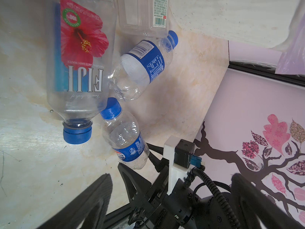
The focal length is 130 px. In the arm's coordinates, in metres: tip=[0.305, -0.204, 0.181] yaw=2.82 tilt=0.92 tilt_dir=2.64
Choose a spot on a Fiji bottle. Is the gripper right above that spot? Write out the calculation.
Fiji bottle: at (80, 69)
Spot straight below the gripper: (89, 117)
Offset right in the image: about 0.008 m, after correcting for the viewing angle (in raw pixels, the point is left of the landing spot)
Offset up in the image: about 0.053 m
Image right, in the arm's axes = (cos(yaw), sin(yaw)) = (cos(2.82), sin(2.82)) = (-0.949, 0.316)
Image up, in the arm's axes = (-sin(yaw), cos(yaw)) = (-0.316, -0.949)
Move = offset right * image right + offset up * image up = 0.008 * (-0.949, 0.316) + 0.053 * (-0.316, -0.949) = (-0.024, -0.048) m
Goal = tip + move = (0.305, -0.204) + (-0.024, -0.048) = (0.281, -0.252) m
Distance to move = sqrt((-0.024)^2 + (-0.048)^2) = 0.054 m
Lined up (within 0.02 m)? 0.054 >= 0.02, so no
